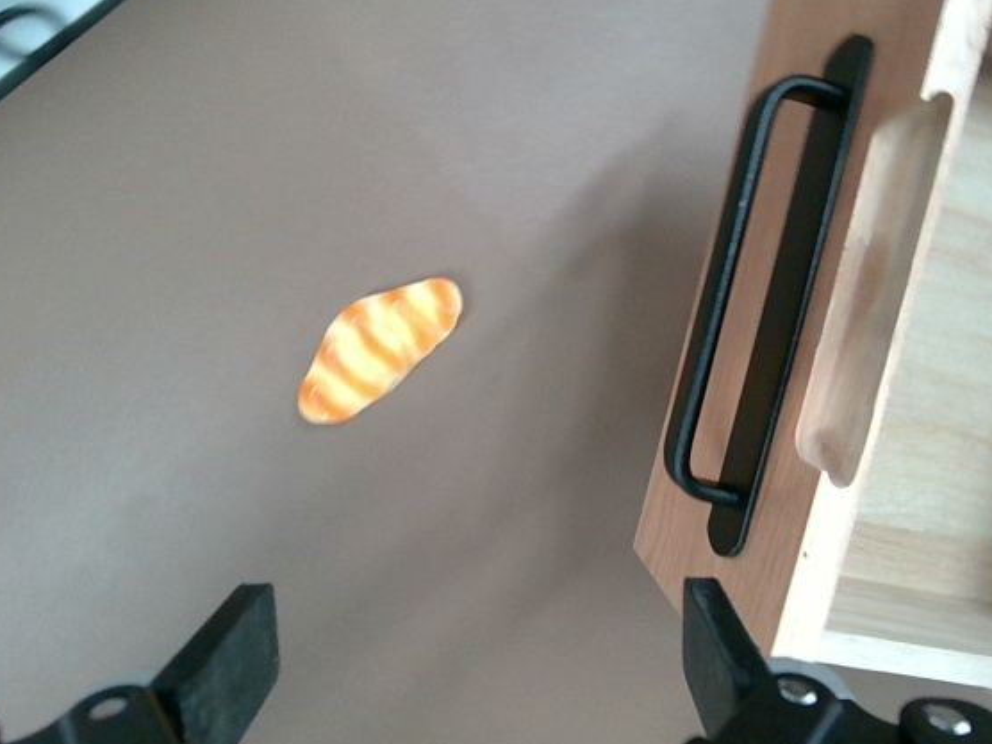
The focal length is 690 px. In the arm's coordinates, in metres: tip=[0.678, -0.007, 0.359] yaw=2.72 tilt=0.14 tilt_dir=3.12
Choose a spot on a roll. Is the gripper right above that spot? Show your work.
Roll: at (380, 347)
Spot straight below the gripper: (444, 356)
Error right in the image: about -0.044 m
Error up in the image: about 0.012 m
Image right, in the arm's axes = (cos(yaw), sin(yaw)) = (cos(2.72), sin(2.72)) = (-0.912, 0.409)
Image up, in the arm's axes = (-sin(yaw), cos(yaw)) = (-0.409, -0.912)
Move = error right * image right + error up * image up = -0.044 * (-0.912, 0.409) + 0.012 * (-0.409, -0.912) = (0.035, -0.029) m
New position = tip + move = (0.678, -0.007) + (0.035, -0.029) = (0.713, -0.036) m
Distance to move = sqrt(0.035^2 + (-0.029)^2) = 0.045 m
Lined up (within 0.02 m)? 0.045 >= 0.02, so no
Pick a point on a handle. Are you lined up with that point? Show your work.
Handle: at (762, 284)
Spot straight below the gripper: (444, 356)
Error right in the image: about 0.131 m
Error up in the image: about 0.059 m
Image right, in the arm's axes = (cos(yaw), sin(yaw)) = (cos(2.72), sin(2.72)) = (-0.912, 0.409)
Image up, in the arm's axes = (-sin(yaw), cos(yaw)) = (-0.409, -0.912)
Move = error right * image right + error up * image up = 0.131 * (-0.912, 0.409) + 0.059 * (-0.409, -0.912) = (-0.144, 0.000) m
New position = tip + move = (0.678, -0.007) + (-0.144, 0.000) = (0.534, -0.007) m
Distance to move = sqrt((-0.144)^2 + 0.000^2) = 0.144 m
Lined up (within 0.02 m)? 0.144 >= 0.02, so no
